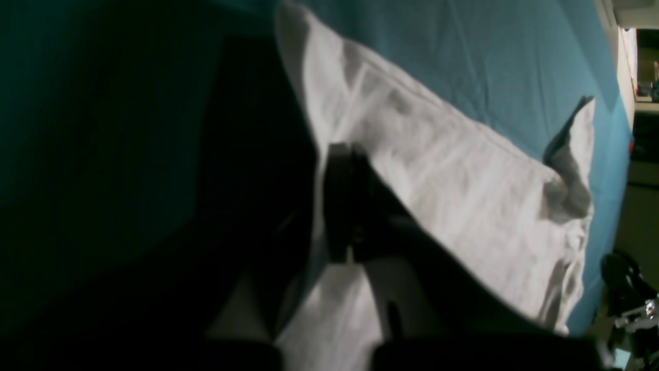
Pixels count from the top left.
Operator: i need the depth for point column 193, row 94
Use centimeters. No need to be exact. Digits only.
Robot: 9
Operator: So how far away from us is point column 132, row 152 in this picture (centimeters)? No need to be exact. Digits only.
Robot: 8
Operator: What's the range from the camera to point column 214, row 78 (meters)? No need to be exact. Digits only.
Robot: 0.09
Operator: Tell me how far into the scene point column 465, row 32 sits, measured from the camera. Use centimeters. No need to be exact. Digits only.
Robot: 19
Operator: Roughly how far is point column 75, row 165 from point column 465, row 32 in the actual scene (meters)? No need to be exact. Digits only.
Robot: 0.22
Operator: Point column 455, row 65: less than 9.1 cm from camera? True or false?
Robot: false
